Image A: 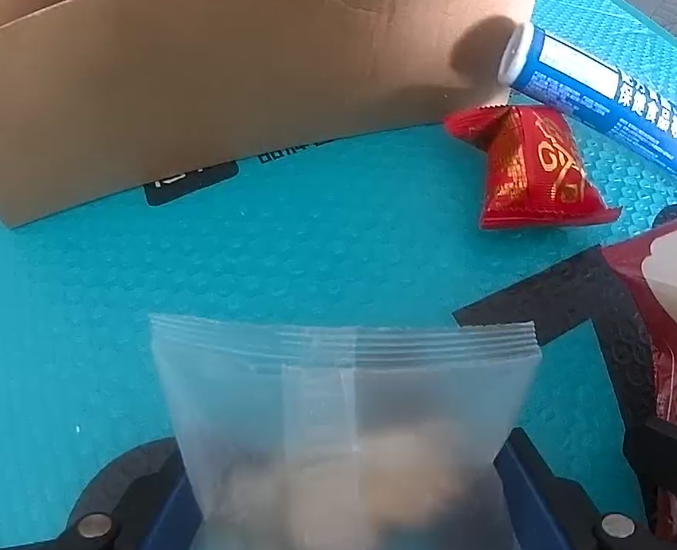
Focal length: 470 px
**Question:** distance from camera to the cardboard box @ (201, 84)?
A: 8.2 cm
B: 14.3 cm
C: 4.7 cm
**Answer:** B

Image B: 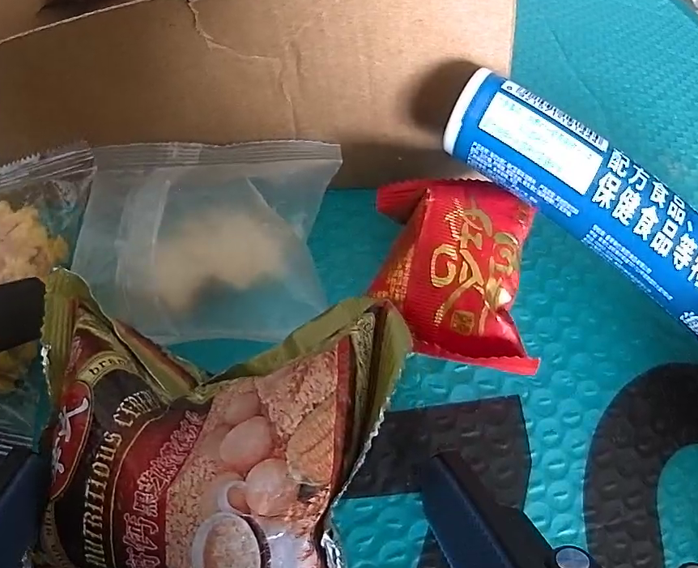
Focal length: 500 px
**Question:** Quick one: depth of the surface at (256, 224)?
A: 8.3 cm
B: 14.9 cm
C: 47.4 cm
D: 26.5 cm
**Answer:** B

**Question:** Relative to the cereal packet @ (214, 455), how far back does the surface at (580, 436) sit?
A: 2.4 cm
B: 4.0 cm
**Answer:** B

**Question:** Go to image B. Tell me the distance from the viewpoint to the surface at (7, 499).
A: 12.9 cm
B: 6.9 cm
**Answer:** B

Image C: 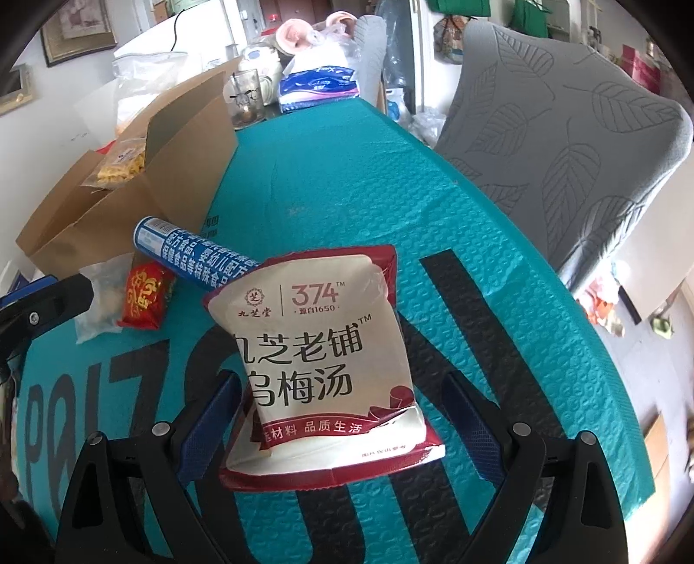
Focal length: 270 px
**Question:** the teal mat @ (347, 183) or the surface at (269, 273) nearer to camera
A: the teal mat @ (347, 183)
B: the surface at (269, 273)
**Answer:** B

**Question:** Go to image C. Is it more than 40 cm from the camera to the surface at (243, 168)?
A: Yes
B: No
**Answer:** B

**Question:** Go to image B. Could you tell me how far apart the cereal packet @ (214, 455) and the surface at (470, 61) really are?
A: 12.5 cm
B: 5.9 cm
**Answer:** A

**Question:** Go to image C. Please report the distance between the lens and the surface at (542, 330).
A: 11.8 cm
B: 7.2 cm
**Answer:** A

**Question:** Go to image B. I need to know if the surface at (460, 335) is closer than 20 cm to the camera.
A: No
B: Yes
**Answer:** B

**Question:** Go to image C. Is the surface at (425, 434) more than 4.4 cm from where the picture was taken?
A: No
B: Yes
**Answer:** B

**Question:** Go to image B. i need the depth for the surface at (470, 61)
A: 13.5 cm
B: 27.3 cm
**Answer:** A

